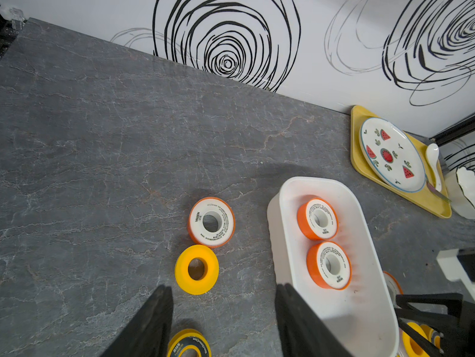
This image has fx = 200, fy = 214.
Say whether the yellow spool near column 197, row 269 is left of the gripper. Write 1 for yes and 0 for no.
1
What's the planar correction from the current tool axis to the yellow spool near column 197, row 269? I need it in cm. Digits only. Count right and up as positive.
-3.8, -15.3
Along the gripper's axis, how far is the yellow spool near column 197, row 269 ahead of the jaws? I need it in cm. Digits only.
14.2
